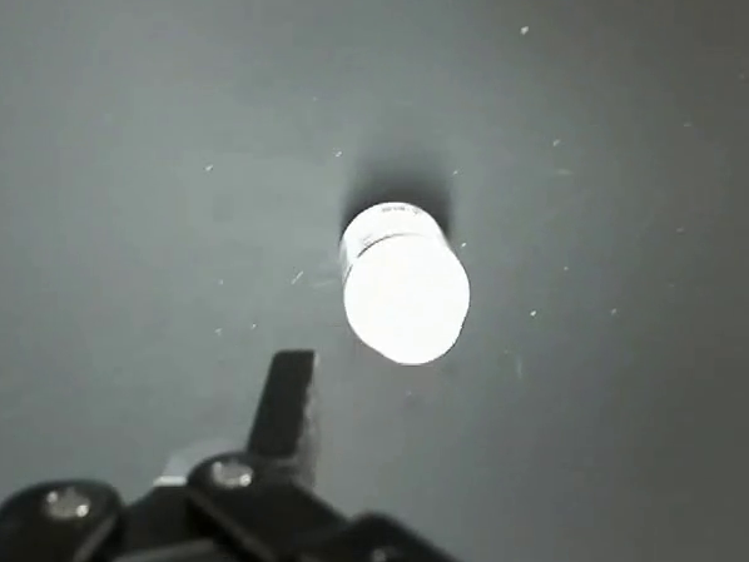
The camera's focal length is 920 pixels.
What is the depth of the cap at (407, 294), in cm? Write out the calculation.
True span ≈ 5.8 cm
Edge pixels: (407, 234), (407, 364)
Span in pixels = 364 − 234 = 130 px
Distance from the camera = focal length × true span / span in pixels = 920 × 5.8 / 130 = 41.0 cm
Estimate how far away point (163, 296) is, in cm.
48.1
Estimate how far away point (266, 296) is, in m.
0.487
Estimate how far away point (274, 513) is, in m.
0.107
